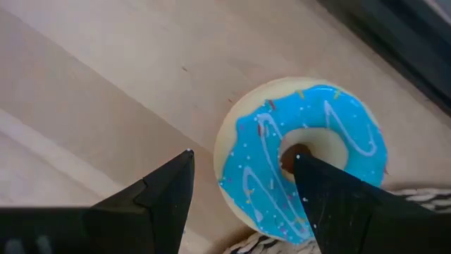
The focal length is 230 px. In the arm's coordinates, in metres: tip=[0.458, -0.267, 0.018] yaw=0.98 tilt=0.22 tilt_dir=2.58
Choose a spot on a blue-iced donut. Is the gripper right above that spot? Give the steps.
Blue-iced donut: pixel (263, 152)
Going straight down, the gripper lands at: (247, 164)
Gap right in the picture ≈ 0.007 m
Gap up in the picture ≈ 0.008 m
Picture right, in the arm's axes = (cos(yaw), sin(yaw)) = (cos(0.98), sin(0.98)) = (0.557, 0.830)
Picture up, in the arm's axes = (-sin(yaw), cos(yaw)) = (-0.830, 0.557)
Move = gap right · picture right + gap up · picture up = 0.007 · (0.557, 0.830) + 0.008 · (-0.830, 0.557) = (-0.003, 0.010) m
Target = tip + move = (0.458, -0.267) + (-0.003, 0.010) = (0.455, -0.257) m
Length of the move = √((-0.003)² + 0.010²) = 0.010 m
Lined up (within 0.02 m)? 0.010 < 0.02, so yes
